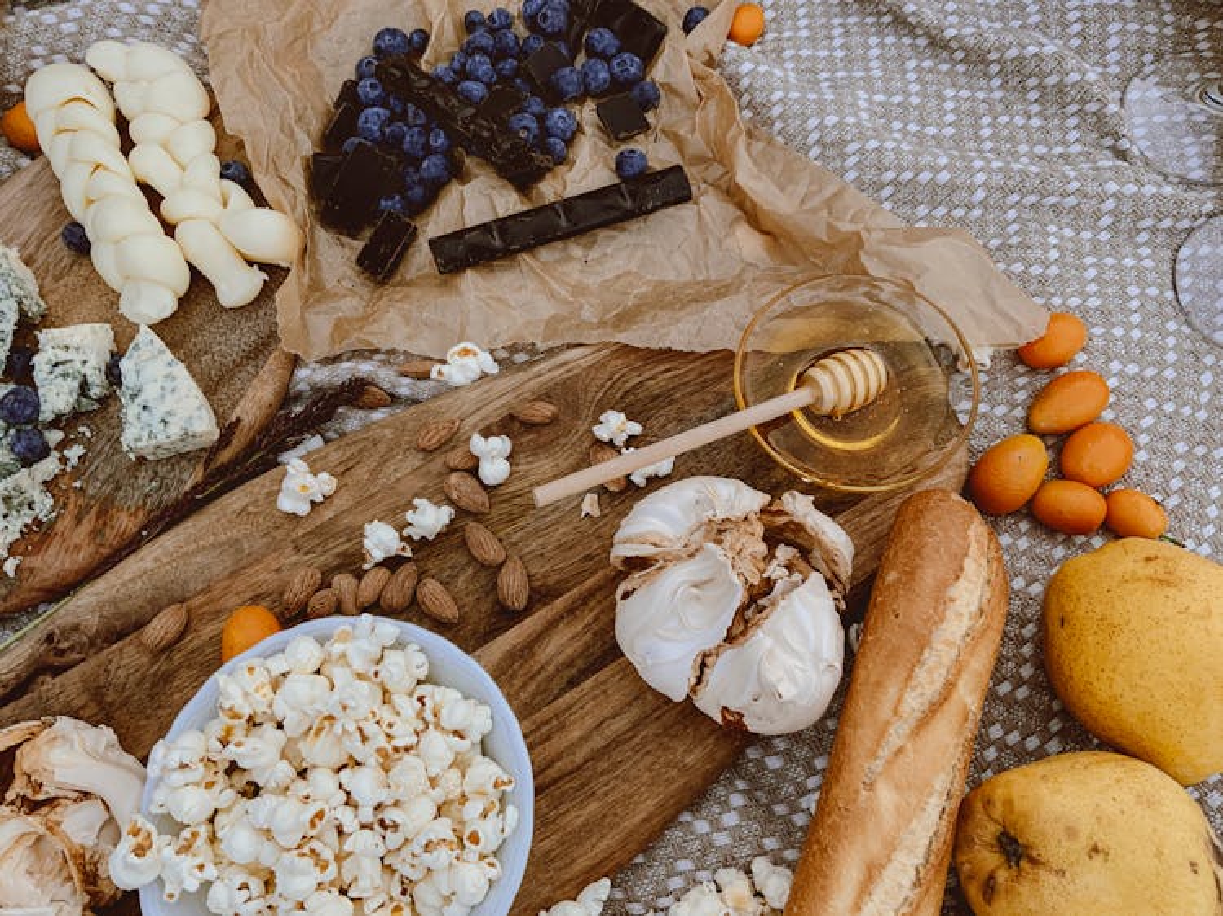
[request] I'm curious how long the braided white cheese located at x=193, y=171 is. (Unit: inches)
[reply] about 5.3 in
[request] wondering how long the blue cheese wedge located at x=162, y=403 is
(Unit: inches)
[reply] about 2.2 in
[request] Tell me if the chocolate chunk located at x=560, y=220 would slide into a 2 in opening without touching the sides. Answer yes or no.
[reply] yes
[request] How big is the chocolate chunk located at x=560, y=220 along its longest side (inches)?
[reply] about 4.8 in
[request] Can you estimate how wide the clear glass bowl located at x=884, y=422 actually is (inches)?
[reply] about 4.2 in
